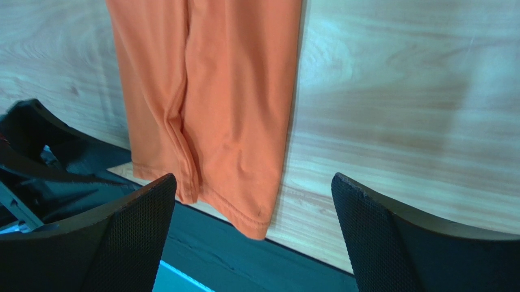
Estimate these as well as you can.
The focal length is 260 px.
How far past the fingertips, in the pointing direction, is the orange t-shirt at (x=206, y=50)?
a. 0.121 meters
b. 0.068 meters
a. 0.121 meters
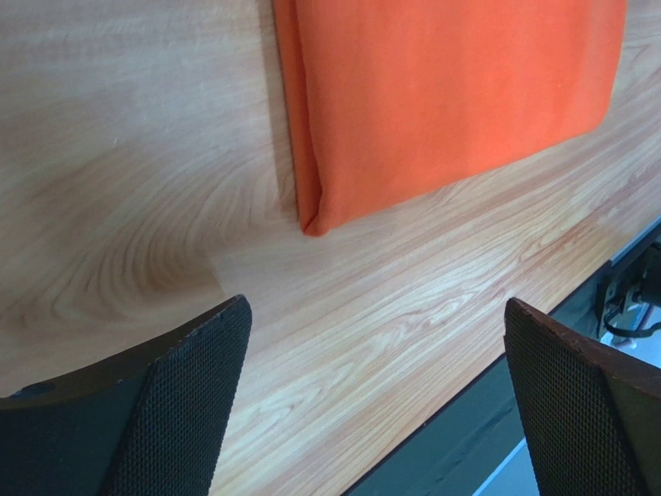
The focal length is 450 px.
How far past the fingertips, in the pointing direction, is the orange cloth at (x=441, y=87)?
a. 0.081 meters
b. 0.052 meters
a. 0.081 meters
